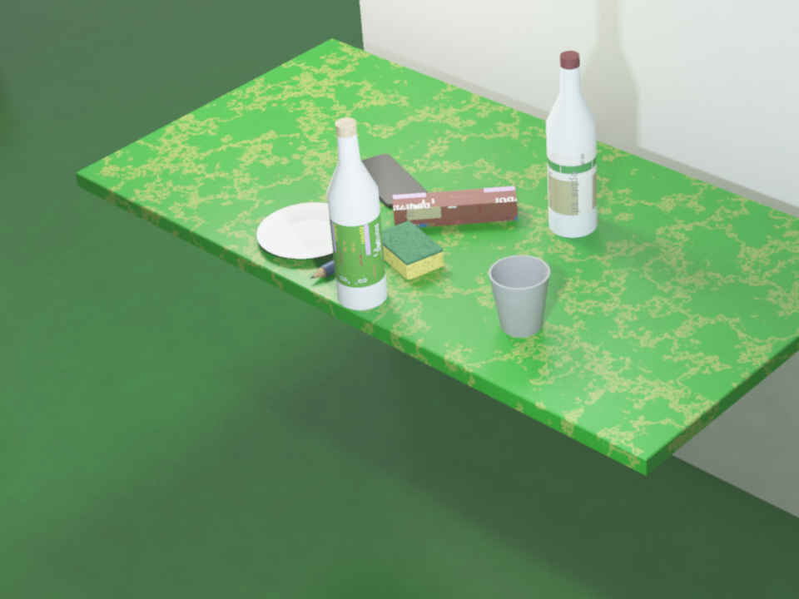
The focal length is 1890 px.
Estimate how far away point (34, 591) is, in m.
3.416
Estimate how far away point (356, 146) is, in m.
2.728
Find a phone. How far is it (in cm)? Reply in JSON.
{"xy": [390, 178], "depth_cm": 314.8}
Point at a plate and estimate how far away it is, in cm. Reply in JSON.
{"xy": [297, 231], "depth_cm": 304.0}
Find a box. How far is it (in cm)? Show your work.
Pixel: (456, 207)
Endpoints: (394, 212), (517, 203)
Size in pixels = √((517 − 394)² + (212 − 203)²) = 123 px
Real size ≈ 19.6 cm
Distance from the camera = focal length × real size / size in pixels = 1890 × 19.6 / 123 = 301.2 cm
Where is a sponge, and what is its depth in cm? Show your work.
Pixel: (411, 250)
Endpoints: (384, 259), (432, 240)
Size in pixels = √((432 − 384)² + (259 − 240)²) = 52 px
Real size ≈ 8.0 cm
Distance from the camera = focal length × real size / size in pixels = 1890 × 8.0 / 52 = 290.8 cm
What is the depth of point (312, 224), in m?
3.055
